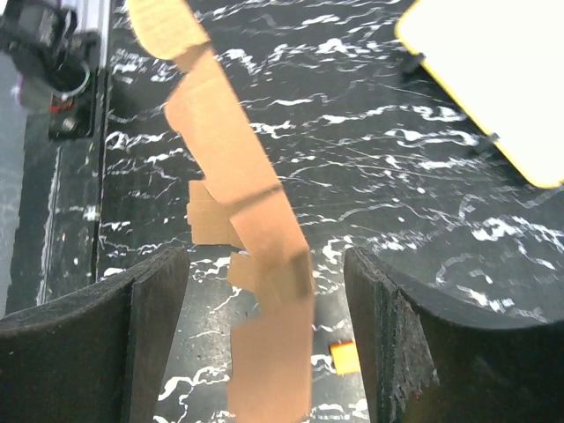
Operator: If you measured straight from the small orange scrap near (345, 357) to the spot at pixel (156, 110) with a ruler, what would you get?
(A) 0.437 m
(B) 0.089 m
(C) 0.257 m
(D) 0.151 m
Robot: A
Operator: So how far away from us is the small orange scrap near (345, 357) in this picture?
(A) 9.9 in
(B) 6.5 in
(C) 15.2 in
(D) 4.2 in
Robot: C
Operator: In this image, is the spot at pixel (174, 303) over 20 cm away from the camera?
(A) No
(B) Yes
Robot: A
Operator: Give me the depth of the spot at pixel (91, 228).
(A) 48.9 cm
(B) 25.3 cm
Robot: A
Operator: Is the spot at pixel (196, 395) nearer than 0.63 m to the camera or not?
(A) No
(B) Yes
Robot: B
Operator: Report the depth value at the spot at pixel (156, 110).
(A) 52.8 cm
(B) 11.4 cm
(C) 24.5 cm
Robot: A
